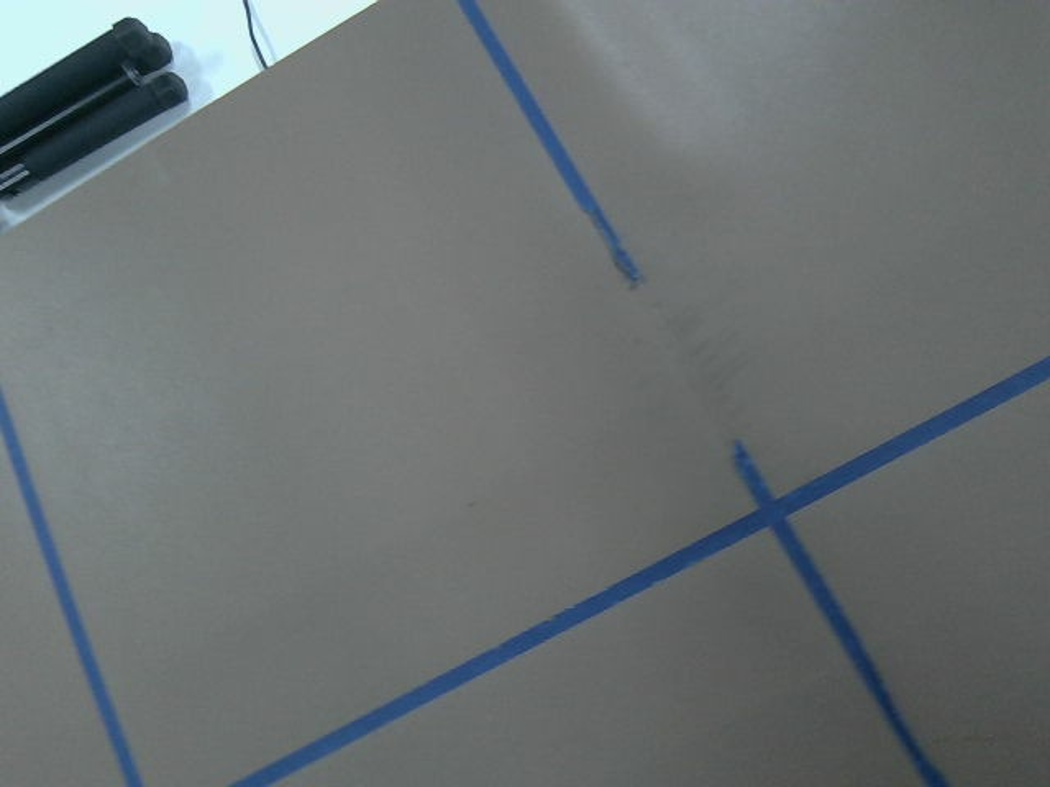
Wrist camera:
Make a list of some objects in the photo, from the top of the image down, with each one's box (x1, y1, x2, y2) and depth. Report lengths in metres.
black cylindrical tube: [0, 18, 172, 144], 0.596 m
black cylindrical tube: [21, 72, 187, 180], 0.614 m

